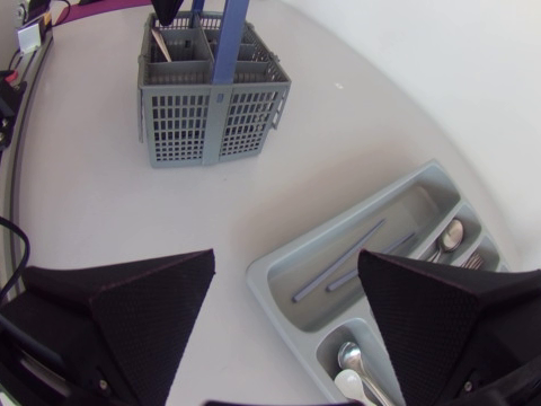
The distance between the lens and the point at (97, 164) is 26.4 cm.
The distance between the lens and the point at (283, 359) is 21.2 cm.
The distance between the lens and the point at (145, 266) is 6.7 cm.
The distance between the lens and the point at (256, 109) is 25.7 cm.
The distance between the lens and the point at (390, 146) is 44.1 cm.
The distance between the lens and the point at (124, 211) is 24.6 cm.
